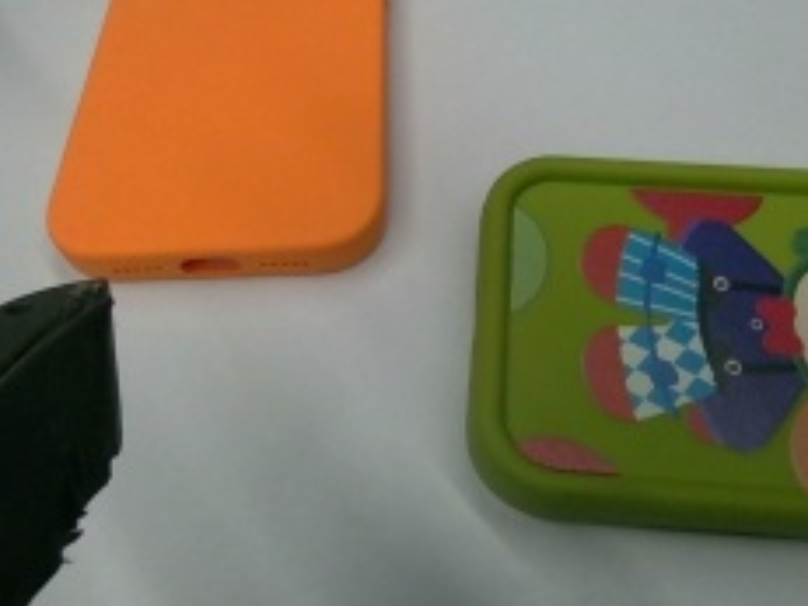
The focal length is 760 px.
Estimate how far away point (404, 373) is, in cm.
15.3
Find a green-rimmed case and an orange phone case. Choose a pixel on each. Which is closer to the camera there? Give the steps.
Green-rimmed case: at (680, 278), depth ≈ 15.0 cm
Orange phone case: at (222, 166), depth ≈ 17.2 cm
Comparison: 15.0 < 17.2
Closer to the camera: green-rimmed case
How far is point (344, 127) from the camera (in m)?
0.177
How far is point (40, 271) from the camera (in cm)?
17.2
